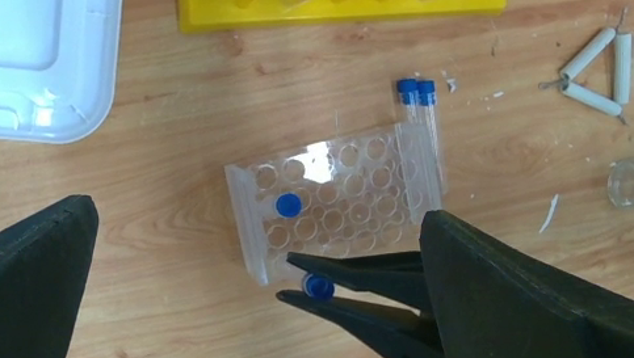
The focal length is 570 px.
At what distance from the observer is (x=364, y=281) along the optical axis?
276 mm

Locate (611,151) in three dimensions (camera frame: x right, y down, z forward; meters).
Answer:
(0.237, -0.023, 0.484)

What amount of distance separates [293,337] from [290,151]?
5.19 inches

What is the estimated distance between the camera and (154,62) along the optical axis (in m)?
0.346

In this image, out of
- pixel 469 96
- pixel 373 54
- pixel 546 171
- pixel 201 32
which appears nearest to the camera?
pixel 201 32

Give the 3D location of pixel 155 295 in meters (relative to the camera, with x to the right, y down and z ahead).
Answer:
(-0.106, 0.076, 0.367)

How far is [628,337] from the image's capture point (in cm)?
7.3

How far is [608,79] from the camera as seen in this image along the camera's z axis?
0.473m

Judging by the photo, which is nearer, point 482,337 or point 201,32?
point 482,337

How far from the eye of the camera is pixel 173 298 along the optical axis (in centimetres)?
37.2

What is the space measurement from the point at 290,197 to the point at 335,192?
0.326ft

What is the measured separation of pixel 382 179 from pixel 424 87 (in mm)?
71

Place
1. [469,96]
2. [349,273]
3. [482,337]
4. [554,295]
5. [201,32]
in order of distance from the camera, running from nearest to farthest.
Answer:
1. [554,295]
2. [482,337]
3. [349,273]
4. [201,32]
5. [469,96]

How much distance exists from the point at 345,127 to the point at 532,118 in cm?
15.5

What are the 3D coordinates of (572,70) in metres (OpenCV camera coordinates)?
(0.194, -0.084, 0.449)

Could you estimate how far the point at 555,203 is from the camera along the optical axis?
471mm

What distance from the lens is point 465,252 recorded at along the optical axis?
122 mm

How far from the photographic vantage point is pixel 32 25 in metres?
0.314

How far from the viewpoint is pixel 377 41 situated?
1.307 ft

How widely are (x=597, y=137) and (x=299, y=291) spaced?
30.7cm

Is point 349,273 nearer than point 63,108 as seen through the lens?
Yes

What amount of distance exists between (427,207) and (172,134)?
0.190 metres

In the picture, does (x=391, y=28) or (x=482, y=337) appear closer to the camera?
(x=482, y=337)
